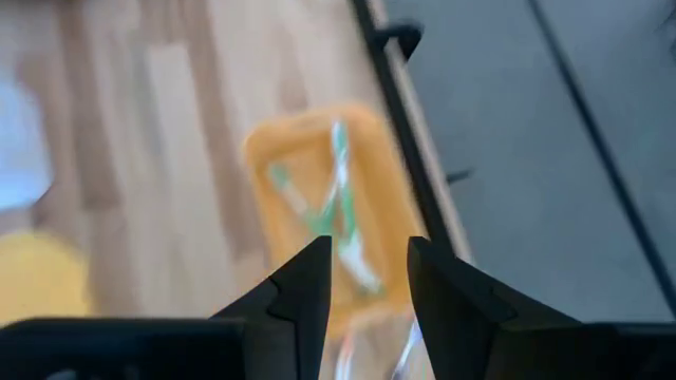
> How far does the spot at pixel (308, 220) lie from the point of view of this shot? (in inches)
about 14.6 inches
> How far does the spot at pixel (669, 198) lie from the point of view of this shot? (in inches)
about 63.3 inches
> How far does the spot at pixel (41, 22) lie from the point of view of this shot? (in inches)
about 15.1 inches
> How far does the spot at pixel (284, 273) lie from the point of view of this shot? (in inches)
about 3.0 inches
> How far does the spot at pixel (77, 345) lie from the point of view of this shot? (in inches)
about 1.4 inches
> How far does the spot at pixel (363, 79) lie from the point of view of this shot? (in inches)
about 17.4 inches
